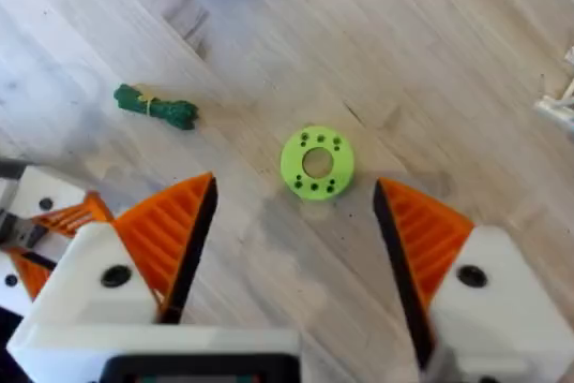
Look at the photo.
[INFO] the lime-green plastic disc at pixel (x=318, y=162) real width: 88 millimetres.
